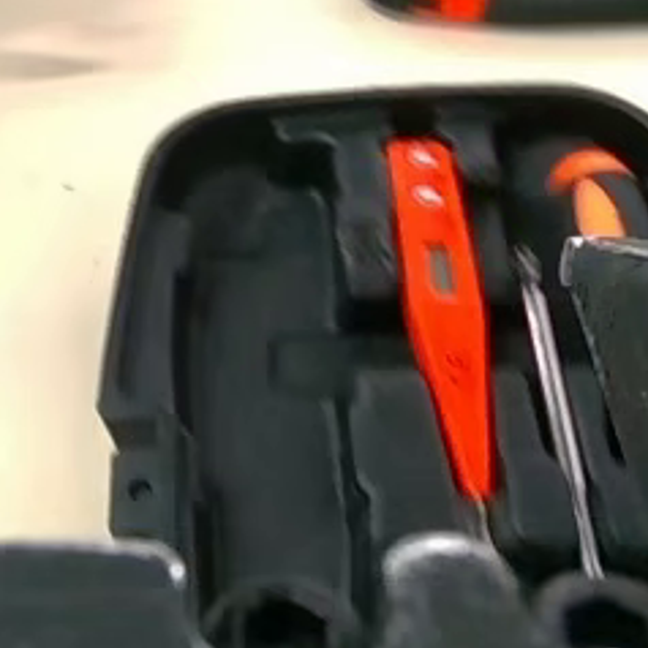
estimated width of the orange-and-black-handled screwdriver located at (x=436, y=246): 19 millimetres
